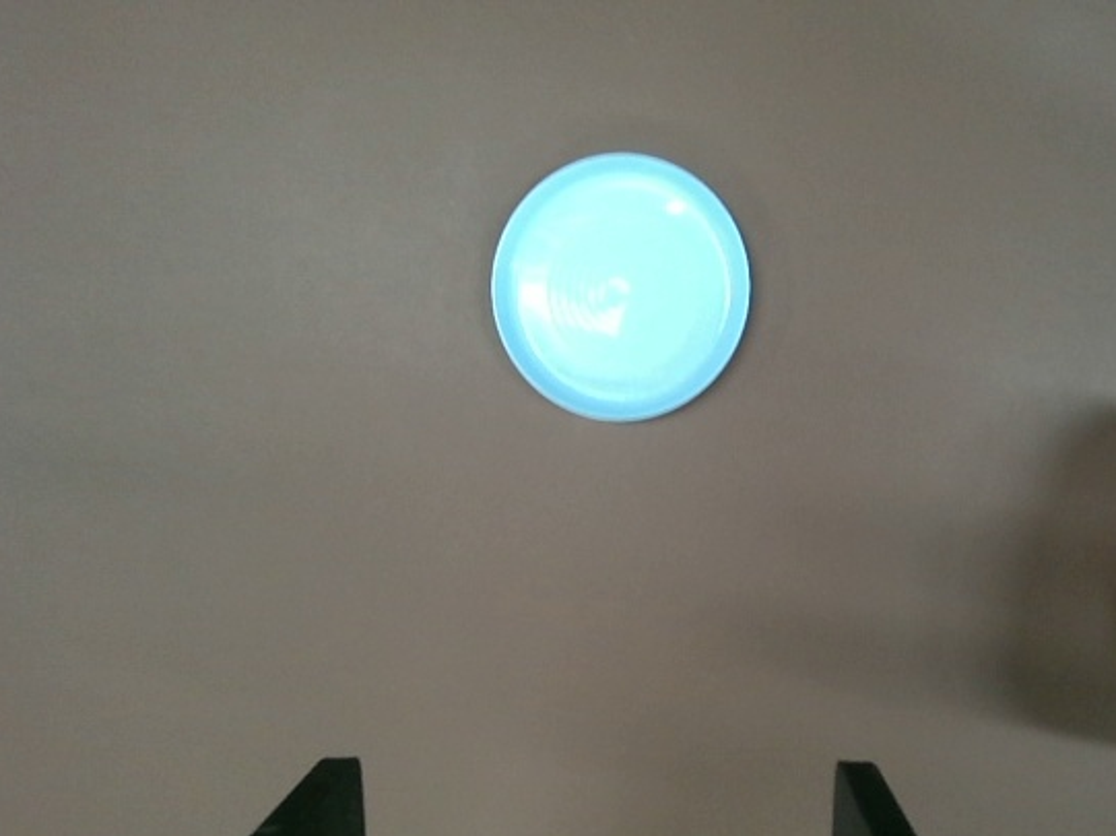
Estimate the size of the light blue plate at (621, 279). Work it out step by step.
True size ≈ 18.6 cm
Edges: (620, 153), (620, 420)
Apparent size = 420 - 153 = 267 px
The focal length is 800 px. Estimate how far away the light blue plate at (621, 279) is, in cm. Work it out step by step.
Depth = focal length * true size / apparent size = 800 * 18.6 / 267 = 55.7 cm
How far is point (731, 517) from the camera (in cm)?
60.7
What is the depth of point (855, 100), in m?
0.558
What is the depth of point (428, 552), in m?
0.622
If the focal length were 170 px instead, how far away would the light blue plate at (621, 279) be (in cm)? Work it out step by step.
Depth = focal length * true size / apparent size = 170 * 18.6 / 267 = 11.8 cm
